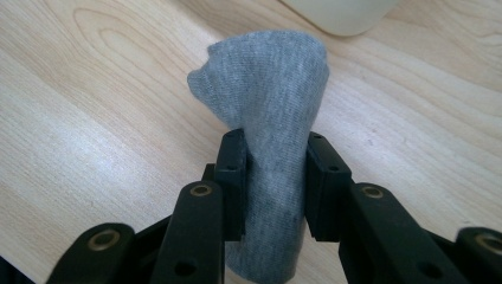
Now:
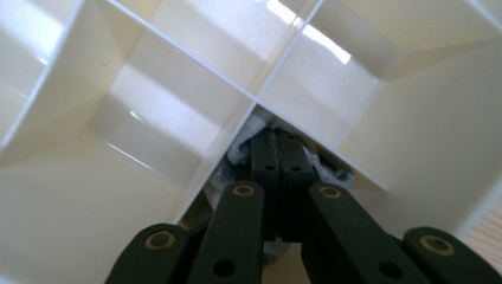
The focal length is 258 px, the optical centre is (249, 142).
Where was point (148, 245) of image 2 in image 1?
on the gripper
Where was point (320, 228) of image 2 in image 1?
on the gripper
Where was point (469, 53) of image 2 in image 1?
out of view
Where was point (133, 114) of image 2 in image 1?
out of view
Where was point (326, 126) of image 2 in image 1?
out of view
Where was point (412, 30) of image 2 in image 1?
out of view
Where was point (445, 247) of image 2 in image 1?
on the gripper
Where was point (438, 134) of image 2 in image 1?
out of view
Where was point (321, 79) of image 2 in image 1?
out of view
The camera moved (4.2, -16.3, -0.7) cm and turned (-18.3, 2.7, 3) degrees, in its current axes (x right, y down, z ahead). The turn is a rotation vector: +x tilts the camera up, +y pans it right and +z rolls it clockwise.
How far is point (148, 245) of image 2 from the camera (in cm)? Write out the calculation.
In image 1: it moves with the camera, so can't triangulate
Estimated depth ~ 5.4 cm
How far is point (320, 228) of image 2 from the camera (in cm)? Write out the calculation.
In image 1: it moves with the camera, so can't triangulate
Estimated depth ~ 6.3 cm
